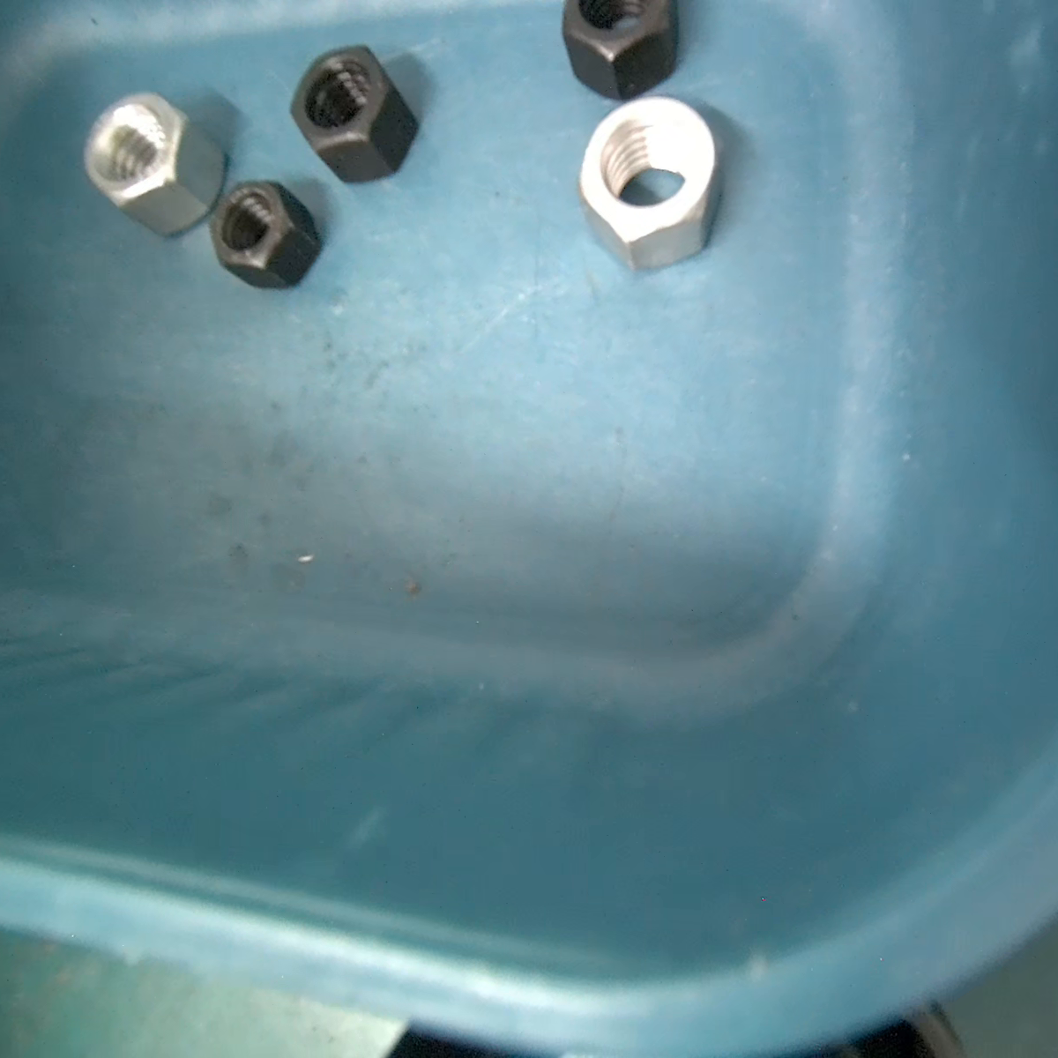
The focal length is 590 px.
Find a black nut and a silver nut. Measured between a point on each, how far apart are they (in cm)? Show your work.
Black nut: pixel (355, 119), depth ≈ 12.3 cm
Silver nut: pixel (150, 160), depth ≈ 13.6 cm
Difference across the image ≈ 5.3 cm
Depth difference = 13.6 - 12.3 = 1.3 cm
Total distance = √(difference across the image² + depth difference²) = √(5.3² + 1.3²) = 5.5 cm
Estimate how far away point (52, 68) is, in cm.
15.0
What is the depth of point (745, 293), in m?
0.114
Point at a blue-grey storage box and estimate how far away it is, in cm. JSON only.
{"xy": [520, 644], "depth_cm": 11.4}
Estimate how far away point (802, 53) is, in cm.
11.7
